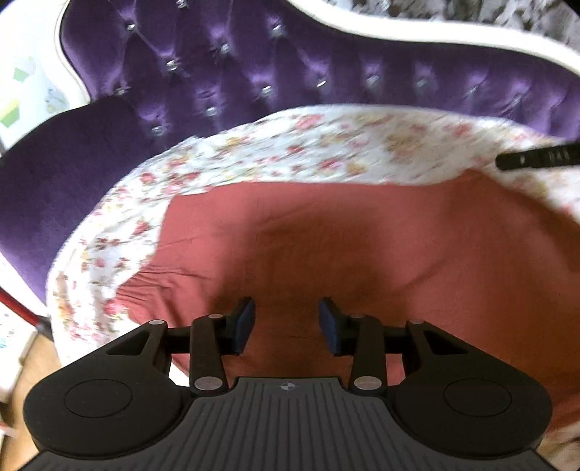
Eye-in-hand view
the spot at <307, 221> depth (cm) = 23
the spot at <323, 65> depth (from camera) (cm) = 41
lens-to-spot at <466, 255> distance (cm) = 19
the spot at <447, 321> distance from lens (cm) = 16
